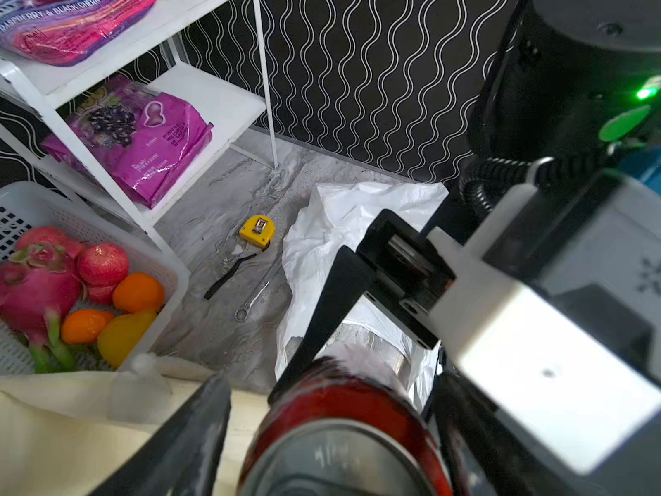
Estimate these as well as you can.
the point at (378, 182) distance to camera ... 633 millimeters
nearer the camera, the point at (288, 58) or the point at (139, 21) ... the point at (139, 21)
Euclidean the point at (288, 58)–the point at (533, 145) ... 571 millimeters
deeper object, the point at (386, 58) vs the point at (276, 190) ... the point at (276, 190)
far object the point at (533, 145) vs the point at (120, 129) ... the point at (120, 129)
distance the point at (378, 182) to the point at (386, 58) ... 232 millimeters
